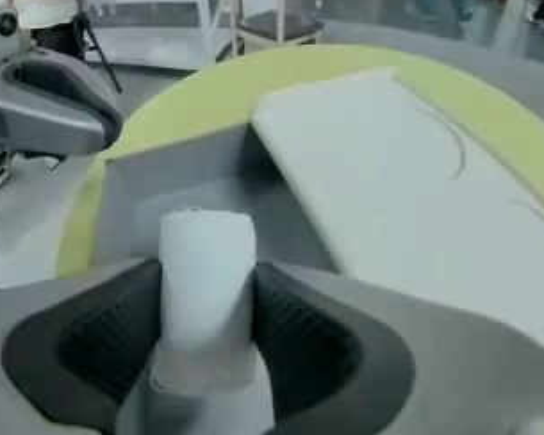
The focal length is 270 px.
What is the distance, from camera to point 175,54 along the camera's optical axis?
1506 millimetres

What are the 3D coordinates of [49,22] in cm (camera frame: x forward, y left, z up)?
(81.2, 111.2, 92.5)

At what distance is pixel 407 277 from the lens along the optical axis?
12.8cm

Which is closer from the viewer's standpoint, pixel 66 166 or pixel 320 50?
pixel 320 50

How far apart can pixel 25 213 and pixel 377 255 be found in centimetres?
154.9

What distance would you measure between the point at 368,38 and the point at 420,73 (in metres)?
1.466

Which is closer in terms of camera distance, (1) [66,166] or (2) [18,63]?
(2) [18,63]

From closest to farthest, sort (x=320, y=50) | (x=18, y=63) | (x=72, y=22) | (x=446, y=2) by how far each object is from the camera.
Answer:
1. (x=18, y=63)
2. (x=320, y=50)
3. (x=72, y=22)
4. (x=446, y=2)

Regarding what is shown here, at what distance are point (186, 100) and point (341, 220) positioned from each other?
28.2cm

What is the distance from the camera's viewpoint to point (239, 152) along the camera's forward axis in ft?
0.717

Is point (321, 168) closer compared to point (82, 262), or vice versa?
point (321, 168)

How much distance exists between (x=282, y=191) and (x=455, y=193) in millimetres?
129

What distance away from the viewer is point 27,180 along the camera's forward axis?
3.694 feet

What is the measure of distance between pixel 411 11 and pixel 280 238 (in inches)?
98.76

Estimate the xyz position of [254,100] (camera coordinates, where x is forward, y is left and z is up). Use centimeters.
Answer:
(32.6, 1.9, 14.9)

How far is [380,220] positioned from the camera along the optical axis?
0.142m

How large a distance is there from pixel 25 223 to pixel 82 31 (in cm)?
109.9

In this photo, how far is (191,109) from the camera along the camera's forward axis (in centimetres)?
31.6

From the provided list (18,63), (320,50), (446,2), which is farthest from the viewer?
(446,2)

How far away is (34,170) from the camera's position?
1.166m

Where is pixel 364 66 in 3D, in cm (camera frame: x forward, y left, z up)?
(37.1, -15.3, 22.0)

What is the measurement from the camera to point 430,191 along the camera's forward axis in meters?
0.149

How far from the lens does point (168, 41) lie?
63.99 inches
